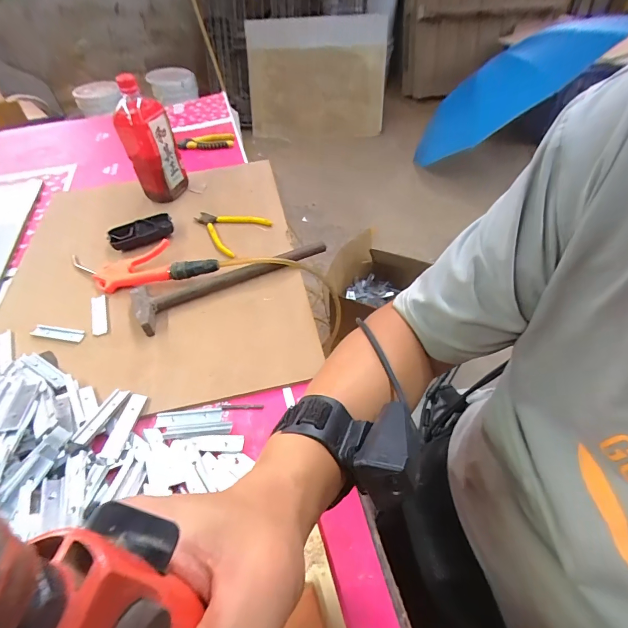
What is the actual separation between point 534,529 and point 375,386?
178mm

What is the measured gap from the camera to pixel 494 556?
319 mm

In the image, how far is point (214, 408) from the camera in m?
0.440

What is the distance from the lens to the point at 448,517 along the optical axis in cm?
38.0

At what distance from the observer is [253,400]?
447 mm

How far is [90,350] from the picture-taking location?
19.63 inches

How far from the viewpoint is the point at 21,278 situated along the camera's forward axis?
23.50 inches

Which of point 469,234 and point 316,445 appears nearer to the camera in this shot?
point 316,445

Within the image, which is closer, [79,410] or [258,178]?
[79,410]

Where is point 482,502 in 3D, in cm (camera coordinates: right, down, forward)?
(15.3, 17.2, 32.6)

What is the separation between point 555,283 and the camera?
0.795 feet

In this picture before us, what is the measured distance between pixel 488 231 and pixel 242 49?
2.121 m

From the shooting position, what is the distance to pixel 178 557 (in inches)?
5.41

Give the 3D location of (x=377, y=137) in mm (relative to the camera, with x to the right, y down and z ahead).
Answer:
(380, -1052, 2136)

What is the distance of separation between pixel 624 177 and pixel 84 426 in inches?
20.60

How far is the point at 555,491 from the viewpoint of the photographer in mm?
279

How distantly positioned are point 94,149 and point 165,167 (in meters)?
0.388

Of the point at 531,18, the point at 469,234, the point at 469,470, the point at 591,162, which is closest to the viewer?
the point at 591,162

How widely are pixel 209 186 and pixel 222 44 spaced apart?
1692mm

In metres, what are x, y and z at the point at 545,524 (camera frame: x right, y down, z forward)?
(0.188, 0.170, 0.289)

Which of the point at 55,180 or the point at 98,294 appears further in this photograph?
the point at 55,180

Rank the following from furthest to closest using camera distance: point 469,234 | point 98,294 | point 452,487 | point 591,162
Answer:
point 98,294 → point 452,487 → point 469,234 → point 591,162

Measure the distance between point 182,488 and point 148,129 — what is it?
0.571 meters
